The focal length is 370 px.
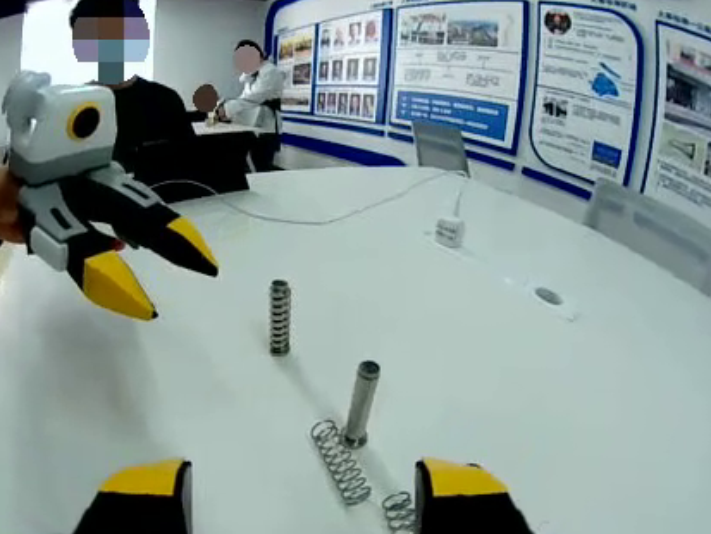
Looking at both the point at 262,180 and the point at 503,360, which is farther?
the point at 262,180

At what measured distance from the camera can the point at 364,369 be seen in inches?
6.74

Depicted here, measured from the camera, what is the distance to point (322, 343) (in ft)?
0.910

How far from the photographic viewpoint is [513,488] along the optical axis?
17.0cm

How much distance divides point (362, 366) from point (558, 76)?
2.218 metres

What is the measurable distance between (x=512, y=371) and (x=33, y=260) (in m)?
0.562

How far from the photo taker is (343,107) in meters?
3.215

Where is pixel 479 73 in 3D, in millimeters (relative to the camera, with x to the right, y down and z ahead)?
(853, -1277, 2064)

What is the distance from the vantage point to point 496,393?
246 mm

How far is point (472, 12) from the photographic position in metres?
1.919

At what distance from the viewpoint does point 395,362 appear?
0.266 metres

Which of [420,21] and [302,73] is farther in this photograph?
[302,73]

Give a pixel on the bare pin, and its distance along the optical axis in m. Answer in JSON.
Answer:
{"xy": [362, 400], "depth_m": 0.175}

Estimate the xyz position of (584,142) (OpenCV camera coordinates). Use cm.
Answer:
(130.3, -70.9, 165.9)

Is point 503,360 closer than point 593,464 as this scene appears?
No

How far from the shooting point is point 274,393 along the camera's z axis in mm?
221

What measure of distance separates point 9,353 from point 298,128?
13.179ft

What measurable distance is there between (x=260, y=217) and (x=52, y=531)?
1.609ft
